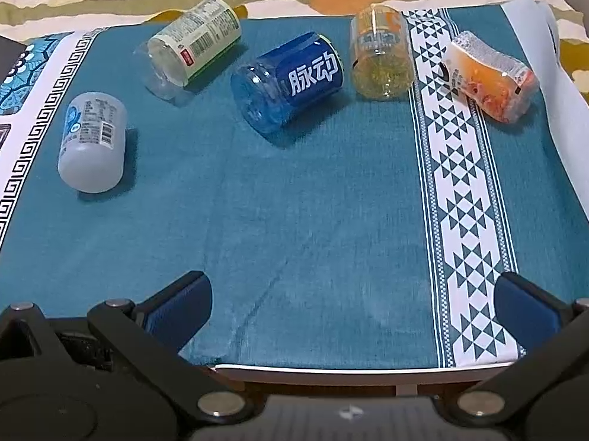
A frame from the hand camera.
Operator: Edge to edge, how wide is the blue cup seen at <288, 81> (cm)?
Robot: approx. 6.1 cm
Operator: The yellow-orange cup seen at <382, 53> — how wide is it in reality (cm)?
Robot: approx. 5.3 cm
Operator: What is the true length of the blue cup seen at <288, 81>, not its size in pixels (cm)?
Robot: approx. 10.3 cm
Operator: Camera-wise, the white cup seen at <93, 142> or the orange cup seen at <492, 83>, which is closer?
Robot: the white cup
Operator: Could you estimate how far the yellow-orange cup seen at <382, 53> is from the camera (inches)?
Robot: approx. 15.2 in
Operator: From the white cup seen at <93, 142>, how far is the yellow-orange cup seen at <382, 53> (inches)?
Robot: approx. 10.3 in
